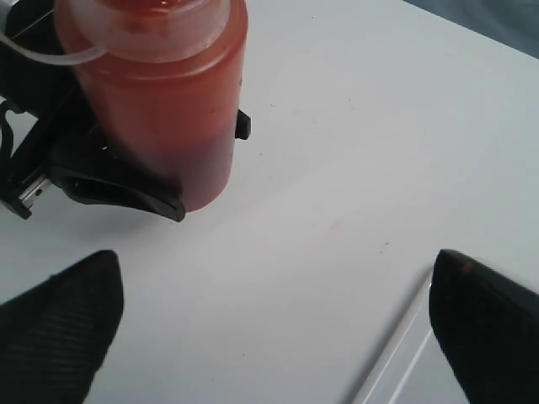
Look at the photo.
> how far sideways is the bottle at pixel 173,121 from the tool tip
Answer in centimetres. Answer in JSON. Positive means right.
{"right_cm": -3.8}
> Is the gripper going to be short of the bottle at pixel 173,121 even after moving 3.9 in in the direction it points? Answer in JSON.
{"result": false}
